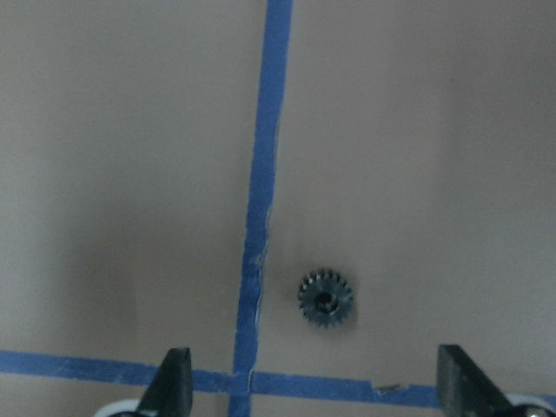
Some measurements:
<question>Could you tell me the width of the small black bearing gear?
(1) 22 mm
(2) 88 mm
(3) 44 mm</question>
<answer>1</answer>
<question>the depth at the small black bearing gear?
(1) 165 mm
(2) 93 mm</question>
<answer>1</answer>
